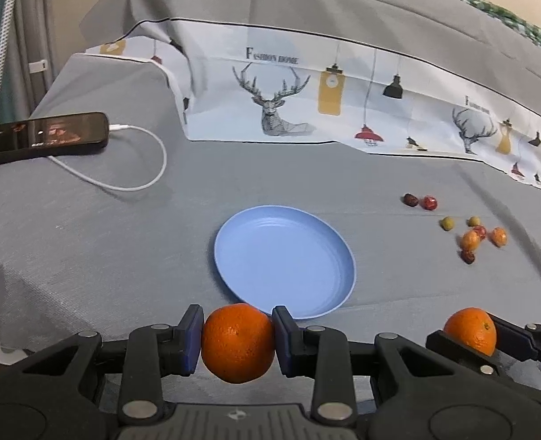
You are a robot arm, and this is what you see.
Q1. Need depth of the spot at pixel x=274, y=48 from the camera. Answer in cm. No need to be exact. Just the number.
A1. 70

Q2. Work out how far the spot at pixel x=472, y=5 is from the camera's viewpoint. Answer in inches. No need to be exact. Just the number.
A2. 28

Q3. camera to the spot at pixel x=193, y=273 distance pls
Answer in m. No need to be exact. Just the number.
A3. 0.40

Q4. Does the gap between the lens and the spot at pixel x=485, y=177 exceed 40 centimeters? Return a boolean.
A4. True

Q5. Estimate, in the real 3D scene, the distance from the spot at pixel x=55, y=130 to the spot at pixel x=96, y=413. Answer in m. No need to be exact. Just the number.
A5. 0.36

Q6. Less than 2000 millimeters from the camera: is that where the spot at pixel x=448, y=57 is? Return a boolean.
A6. True

